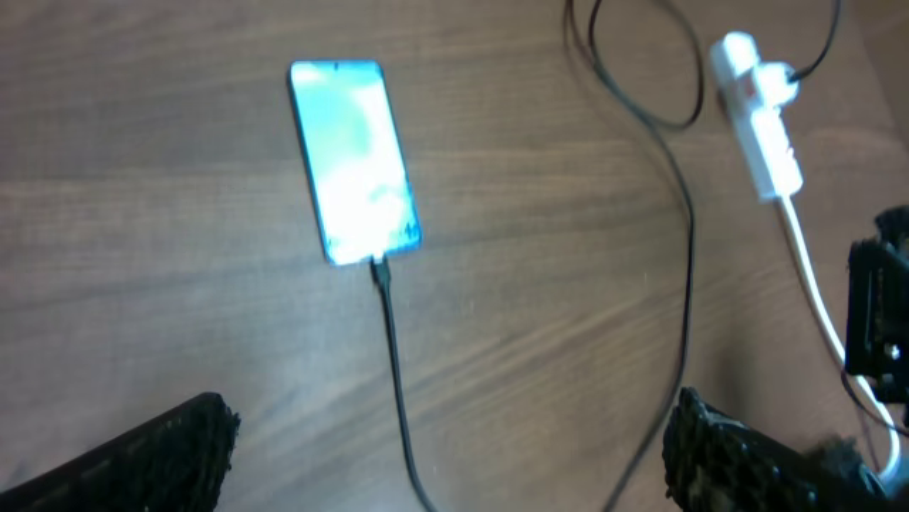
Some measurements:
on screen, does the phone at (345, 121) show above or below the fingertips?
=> Above.
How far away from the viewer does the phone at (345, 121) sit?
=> Approximately 36.4 cm.
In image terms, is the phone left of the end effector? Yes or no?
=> Yes.
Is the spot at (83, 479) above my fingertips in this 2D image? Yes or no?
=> No.
